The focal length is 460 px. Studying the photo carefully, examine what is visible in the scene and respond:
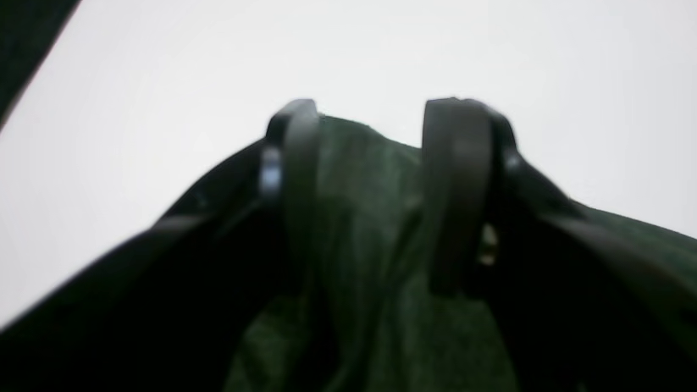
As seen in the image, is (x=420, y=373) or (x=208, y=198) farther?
(x=420, y=373)

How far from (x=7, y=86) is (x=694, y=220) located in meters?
0.282

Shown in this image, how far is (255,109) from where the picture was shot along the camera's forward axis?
188 mm

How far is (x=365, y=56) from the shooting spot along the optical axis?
0.649 ft

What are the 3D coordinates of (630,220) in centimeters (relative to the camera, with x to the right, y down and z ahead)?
(11.5, 1.0, 17.9)

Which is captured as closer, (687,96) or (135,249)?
(135,249)

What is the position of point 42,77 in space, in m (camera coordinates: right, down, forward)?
(-0.120, -0.047, 0.188)

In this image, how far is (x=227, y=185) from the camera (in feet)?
0.294

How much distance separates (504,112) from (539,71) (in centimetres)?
2.9

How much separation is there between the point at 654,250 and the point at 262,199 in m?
0.162

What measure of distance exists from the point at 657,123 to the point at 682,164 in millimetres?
21

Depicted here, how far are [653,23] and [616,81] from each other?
4.4cm

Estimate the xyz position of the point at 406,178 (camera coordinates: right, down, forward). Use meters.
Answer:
(0.023, -0.007, 0.175)

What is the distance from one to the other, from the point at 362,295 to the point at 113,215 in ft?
0.309

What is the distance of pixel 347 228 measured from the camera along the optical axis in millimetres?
170

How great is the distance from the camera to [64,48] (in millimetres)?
192

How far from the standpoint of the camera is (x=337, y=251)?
0.549 ft

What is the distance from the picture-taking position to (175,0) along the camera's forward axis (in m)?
0.202

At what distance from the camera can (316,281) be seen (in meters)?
0.165

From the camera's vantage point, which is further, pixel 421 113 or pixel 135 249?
pixel 421 113

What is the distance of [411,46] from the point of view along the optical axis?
0.657ft
